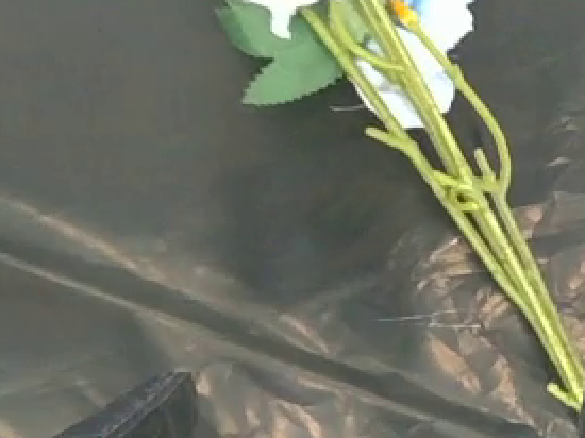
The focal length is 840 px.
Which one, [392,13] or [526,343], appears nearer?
[392,13]

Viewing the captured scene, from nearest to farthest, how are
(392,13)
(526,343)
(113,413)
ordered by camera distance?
(113,413) → (392,13) → (526,343)

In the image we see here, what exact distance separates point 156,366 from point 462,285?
4.00 inches

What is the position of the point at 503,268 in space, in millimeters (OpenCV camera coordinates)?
(63, 15, 245)

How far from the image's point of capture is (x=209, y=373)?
270 mm

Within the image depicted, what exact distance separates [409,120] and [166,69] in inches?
3.06

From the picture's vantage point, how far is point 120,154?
10.67 inches

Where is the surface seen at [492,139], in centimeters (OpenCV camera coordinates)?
(6.2, -2.5, 25.7)

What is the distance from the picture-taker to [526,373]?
0.847ft

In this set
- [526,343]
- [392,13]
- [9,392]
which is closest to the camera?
[392,13]

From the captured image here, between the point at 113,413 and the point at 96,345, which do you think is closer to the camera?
the point at 113,413

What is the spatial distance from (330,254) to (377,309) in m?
0.023

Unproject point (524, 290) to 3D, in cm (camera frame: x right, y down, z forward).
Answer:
(6.9, 2.1, 24.1)

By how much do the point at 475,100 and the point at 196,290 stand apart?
10.5 cm

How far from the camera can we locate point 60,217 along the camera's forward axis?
274mm

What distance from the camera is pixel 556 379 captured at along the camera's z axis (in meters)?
0.257

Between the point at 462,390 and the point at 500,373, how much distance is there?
13mm

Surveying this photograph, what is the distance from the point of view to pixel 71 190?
0.896 feet

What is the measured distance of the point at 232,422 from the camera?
0.886ft

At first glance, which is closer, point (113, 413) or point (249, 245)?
point (113, 413)

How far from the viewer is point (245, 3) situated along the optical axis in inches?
9.76

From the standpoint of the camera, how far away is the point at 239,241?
26.7 centimetres

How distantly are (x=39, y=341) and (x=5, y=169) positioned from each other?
55 millimetres
